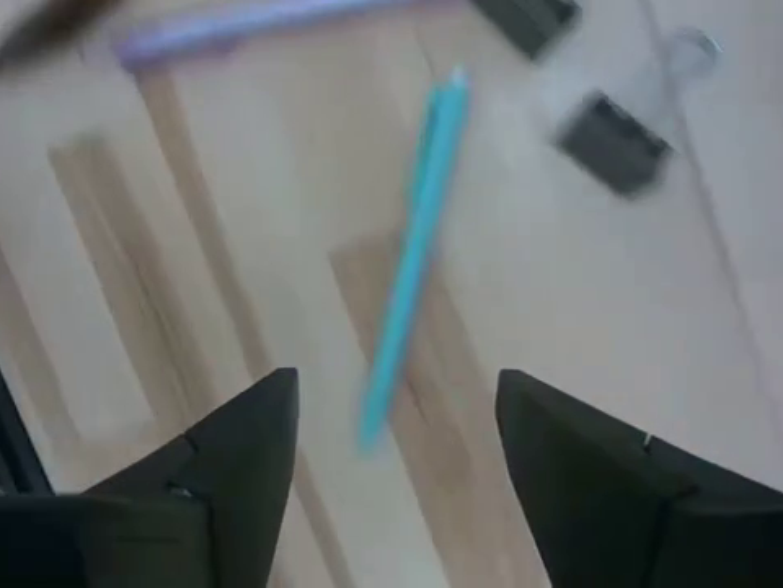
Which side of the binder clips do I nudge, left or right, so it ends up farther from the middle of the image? left
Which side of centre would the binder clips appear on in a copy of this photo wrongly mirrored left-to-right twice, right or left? right
